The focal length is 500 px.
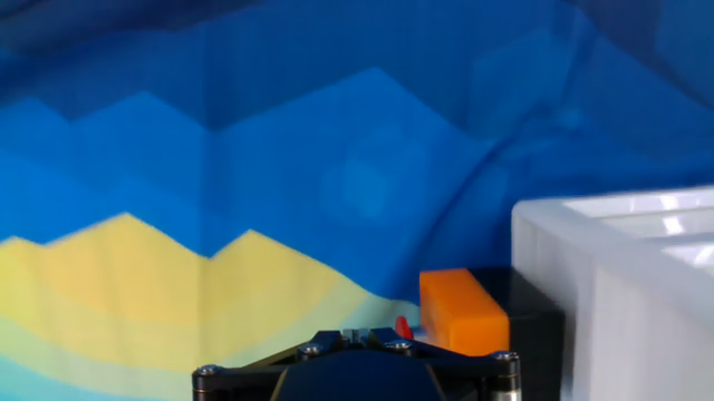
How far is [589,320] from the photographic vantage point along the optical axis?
0.271 metres

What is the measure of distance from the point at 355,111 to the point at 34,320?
248mm

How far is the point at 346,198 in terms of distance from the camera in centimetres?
33.3

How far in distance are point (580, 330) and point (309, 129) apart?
0.647 feet

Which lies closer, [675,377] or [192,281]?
[675,377]

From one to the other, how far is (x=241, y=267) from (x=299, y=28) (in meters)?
0.157

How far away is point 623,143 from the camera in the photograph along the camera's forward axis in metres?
0.347

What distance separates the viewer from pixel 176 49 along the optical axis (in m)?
0.297

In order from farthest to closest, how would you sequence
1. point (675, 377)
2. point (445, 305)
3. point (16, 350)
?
1. point (16, 350)
2. point (445, 305)
3. point (675, 377)

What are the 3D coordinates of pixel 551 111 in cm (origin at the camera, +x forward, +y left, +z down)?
(33.5, -12.6, -6.4)

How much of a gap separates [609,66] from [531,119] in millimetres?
61

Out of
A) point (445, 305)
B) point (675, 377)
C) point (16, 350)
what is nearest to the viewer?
point (675, 377)

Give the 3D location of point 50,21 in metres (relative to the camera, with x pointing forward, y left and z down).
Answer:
(0.285, 0.176, -0.105)

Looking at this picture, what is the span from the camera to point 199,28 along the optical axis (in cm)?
29.6

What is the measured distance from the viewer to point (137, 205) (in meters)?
0.317

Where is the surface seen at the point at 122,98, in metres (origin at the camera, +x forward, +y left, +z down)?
(0.300, 0.142, -0.065)

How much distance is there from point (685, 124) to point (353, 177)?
0.767 ft

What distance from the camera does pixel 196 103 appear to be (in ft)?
1.004

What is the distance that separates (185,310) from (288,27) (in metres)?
0.195

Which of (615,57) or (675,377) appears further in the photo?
(615,57)

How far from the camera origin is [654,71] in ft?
1.107

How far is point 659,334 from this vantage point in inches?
8.93

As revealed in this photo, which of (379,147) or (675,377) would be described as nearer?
(675,377)
